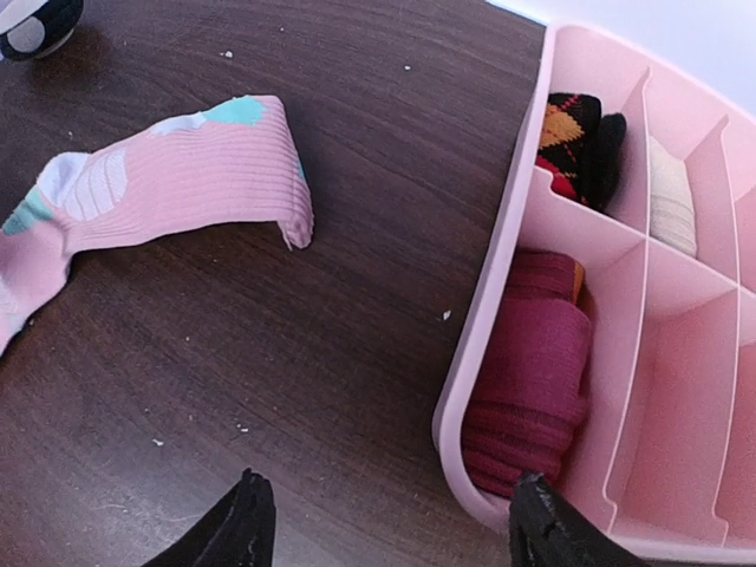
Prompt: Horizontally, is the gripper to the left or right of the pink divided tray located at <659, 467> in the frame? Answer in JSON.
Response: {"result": "left"}

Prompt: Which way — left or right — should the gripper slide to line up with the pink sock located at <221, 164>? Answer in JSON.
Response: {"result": "left"}

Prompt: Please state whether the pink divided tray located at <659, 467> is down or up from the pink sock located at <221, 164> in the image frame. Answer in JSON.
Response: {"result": "down"}

